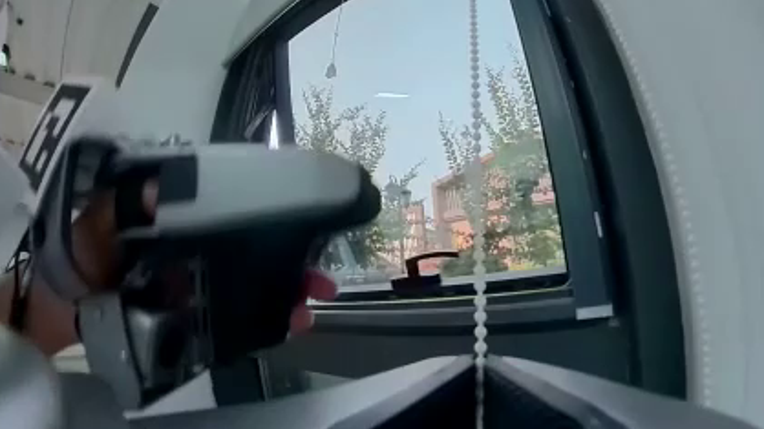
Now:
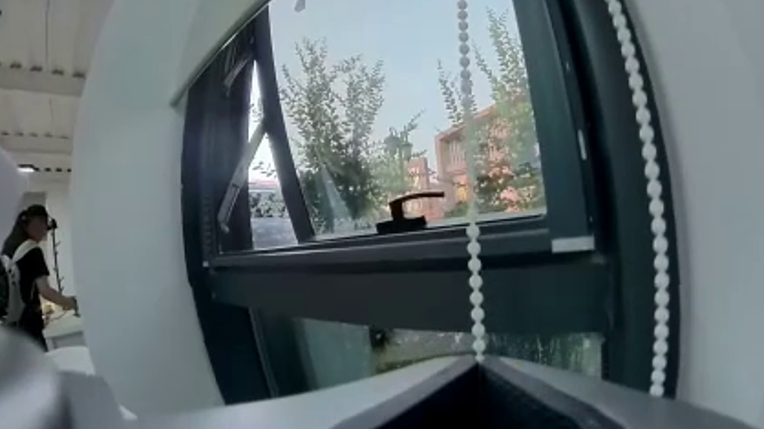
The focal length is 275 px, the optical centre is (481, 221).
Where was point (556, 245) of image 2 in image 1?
[580, 313]
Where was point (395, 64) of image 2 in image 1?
[399, 115]
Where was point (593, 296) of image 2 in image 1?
[612, 362]
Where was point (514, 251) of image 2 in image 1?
[540, 318]
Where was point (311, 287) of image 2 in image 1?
[324, 344]
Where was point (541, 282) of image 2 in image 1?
[560, 343]
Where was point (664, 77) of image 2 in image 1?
[675, 171]
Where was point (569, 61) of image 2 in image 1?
[585, 143]
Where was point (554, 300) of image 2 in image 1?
[572, 359]
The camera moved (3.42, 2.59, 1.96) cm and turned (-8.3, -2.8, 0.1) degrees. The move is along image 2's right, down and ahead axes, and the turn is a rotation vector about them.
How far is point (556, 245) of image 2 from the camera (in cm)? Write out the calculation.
In image 1: (580, 313)
Lens distortion: small
Without the rotation = (580, 313) rotated by (8.3, 2.8, -0.1) degrees = (592, 272)
Disparity in x = 592 − 556 = 36 px
Pixels from centre = 592 − 481 = 111 px
Depth = (focal length × move right − pixels from centre × move ahead) ÷ disparity = (275 × 3.42 − 111 × 1.96) ÷ 36 = (940.5 − 217.56) ÷ 36 = 722.94 ÷ 36 = 20.1 cm
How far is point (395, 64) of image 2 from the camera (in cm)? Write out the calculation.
In image 1: (399, 115)
Lens distortion: too large to triangulate
Depth ≈ 46.5 cm
